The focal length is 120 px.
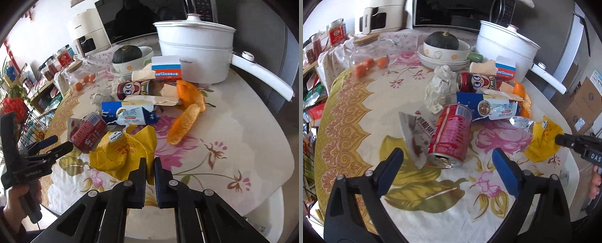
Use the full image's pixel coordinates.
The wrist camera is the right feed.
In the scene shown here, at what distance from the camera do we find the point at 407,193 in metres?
0.125

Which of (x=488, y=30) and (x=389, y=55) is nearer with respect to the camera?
(x=488, y=30)

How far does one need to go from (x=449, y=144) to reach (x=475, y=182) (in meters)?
0.077

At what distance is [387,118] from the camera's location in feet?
0.648

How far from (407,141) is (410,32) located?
0.427 meters

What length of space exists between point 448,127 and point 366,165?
0.143 metres

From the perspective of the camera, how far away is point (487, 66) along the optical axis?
251 millimetres

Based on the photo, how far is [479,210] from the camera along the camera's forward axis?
0.391 ft

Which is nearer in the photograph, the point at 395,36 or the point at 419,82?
the point at 419,82

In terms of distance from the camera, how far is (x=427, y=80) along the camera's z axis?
290mm

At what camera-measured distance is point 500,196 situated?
13.3cm

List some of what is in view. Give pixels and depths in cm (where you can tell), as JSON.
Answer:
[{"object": "desk", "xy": [364, 104], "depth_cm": 21.0}, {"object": "red can", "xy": [450, 136], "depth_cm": 14.1}, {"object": "cream appliance", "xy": [377, 17]}, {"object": "glass jar", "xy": [363, 50]}, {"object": "tablecloth", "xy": [358, 116], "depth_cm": 18.8}, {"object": "dark green squash", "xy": [443, 40], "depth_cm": 26.6}]

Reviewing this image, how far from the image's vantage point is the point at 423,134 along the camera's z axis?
0.550ft

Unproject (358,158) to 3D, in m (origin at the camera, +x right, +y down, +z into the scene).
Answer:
(-0.145, 0.066, 0.139)

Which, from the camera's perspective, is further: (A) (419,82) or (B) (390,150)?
(A) (419,82)

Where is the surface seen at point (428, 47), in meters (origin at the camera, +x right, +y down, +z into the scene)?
(-0.053, -0.196, 0.275)

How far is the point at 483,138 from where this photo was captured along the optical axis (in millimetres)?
201

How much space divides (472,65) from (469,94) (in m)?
0.099
